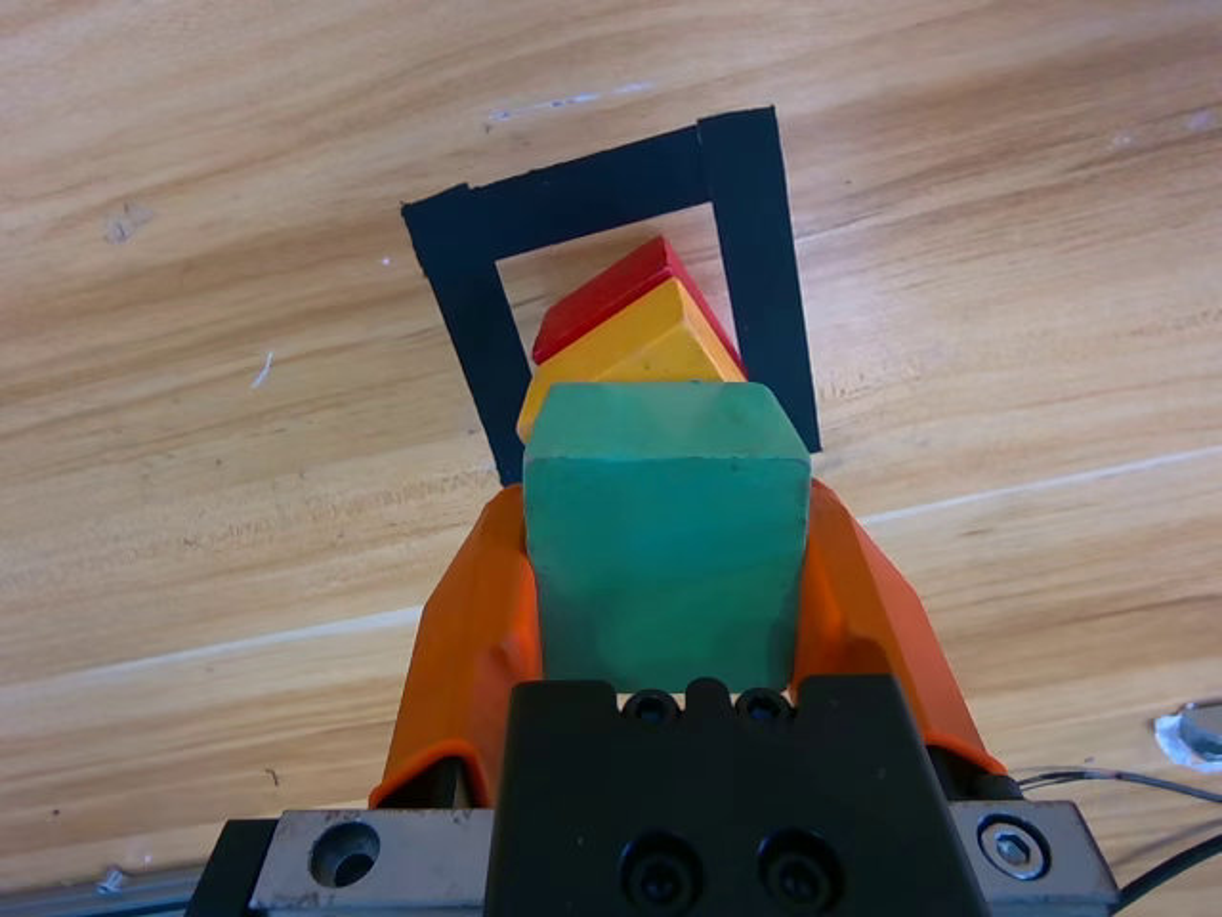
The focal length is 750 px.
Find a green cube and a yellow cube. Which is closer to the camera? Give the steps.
Green cube: pixel (669, 488), depth: about 10.6 cm
Yellow cube: pixel (659, 339), depth: about 14.0 cm
Comparison: 10.6 < 14.0
Closer: green cube
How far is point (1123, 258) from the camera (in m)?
0.207
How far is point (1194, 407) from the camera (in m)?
0.228
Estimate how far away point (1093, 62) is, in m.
0.185
